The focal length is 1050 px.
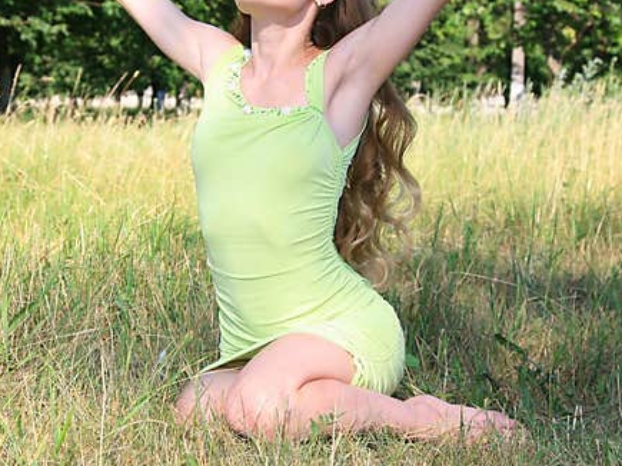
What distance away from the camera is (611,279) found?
421cm

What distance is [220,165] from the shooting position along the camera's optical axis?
2852 mm

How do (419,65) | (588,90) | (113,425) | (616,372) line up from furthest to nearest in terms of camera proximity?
(419,65)
(588,90)
(616,372)
(113,425)

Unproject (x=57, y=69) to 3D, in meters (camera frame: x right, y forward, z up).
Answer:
(-5.22, 21.25, 3.38)

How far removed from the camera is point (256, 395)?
266 cm

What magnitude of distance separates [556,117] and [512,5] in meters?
13.0

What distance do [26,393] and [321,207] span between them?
922 millimetres

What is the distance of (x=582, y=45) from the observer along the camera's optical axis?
809 inches

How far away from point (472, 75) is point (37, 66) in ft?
32.3

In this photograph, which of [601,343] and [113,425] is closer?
[113,425]

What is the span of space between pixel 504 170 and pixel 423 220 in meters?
1.03

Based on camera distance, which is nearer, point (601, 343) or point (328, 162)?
point (328, 162)

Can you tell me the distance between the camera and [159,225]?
4.14 metres

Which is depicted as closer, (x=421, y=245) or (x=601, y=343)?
(x=601, y=343)

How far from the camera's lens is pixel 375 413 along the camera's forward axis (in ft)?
9.04

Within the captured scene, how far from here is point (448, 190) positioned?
17.9 ft

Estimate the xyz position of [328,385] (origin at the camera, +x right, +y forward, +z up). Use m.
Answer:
(0.04, 2.75, -0.39)

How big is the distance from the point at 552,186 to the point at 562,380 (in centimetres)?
220

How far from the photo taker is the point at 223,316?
3029 mm

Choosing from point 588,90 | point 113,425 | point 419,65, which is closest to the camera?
point 113,425

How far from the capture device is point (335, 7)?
311 centimetres

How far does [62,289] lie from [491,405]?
1.41 metres

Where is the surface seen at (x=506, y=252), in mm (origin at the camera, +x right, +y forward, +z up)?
(816, 4570, -77)
